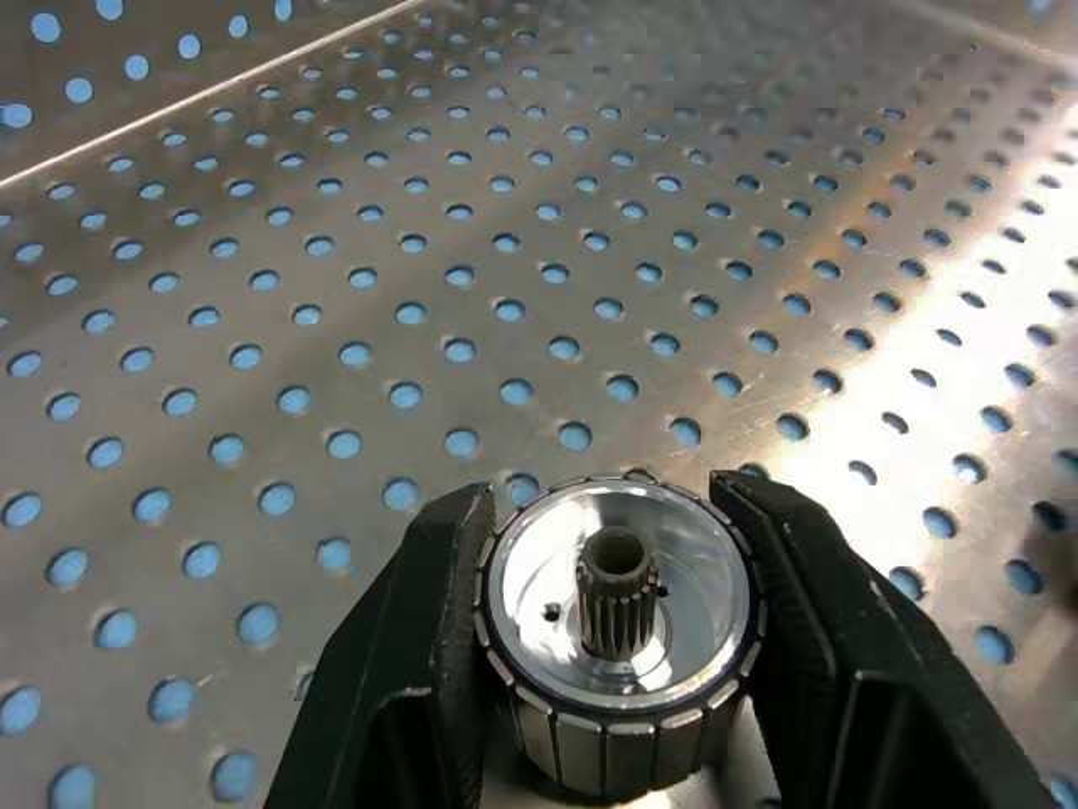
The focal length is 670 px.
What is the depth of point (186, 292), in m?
0.161
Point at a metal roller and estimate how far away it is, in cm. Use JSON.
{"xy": [615, 629], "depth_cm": 7.9}
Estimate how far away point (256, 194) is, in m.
0.182
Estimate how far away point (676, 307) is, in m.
0.166
